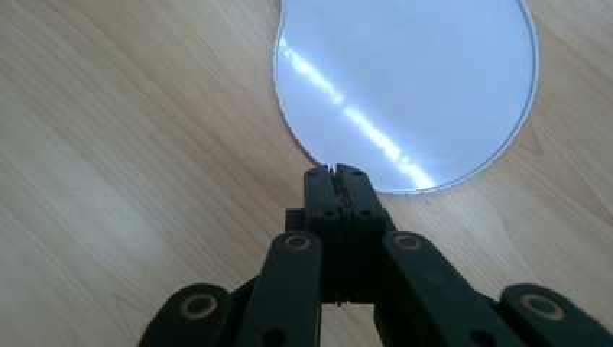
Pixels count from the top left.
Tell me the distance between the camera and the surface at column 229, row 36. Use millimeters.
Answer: 218 millimetres
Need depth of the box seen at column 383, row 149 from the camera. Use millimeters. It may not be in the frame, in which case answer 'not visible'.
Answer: not visible
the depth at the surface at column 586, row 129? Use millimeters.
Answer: 210 millimetres
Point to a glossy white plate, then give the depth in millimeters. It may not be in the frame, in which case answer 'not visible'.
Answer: column 411, row 80, 204 millimetres
